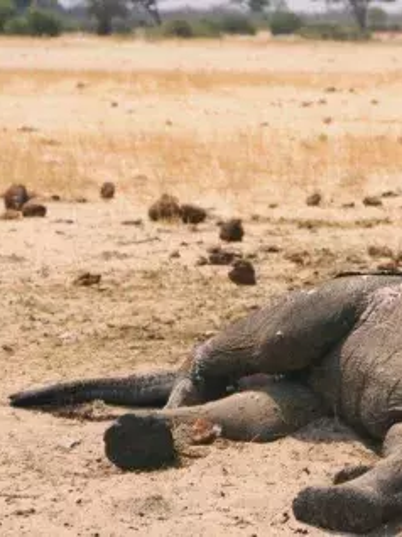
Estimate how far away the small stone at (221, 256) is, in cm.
1082.0
